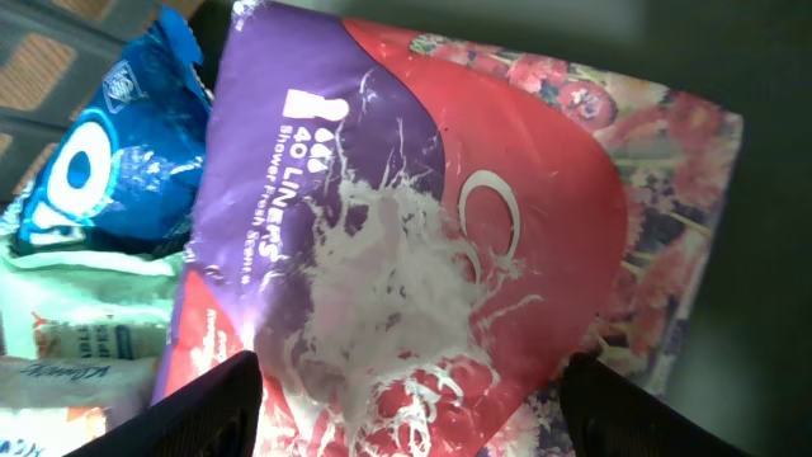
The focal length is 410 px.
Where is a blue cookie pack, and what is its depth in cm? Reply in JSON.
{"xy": [108, 203], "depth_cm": 12.7}
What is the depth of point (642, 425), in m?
0.064
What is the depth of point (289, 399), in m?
0.091
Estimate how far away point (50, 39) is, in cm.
11.0
